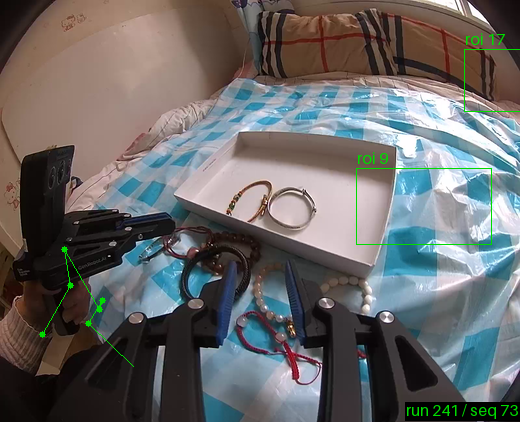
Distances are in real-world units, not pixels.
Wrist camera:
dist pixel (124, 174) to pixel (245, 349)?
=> 53.3 cm
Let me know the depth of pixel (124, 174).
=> 45.4 cm
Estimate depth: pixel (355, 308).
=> 14.9 cm
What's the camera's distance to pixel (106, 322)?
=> 17.4 cm
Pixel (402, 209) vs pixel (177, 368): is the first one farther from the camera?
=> yes
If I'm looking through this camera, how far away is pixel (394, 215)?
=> 19.1 cm
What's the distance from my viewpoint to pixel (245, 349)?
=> 14.6 cm
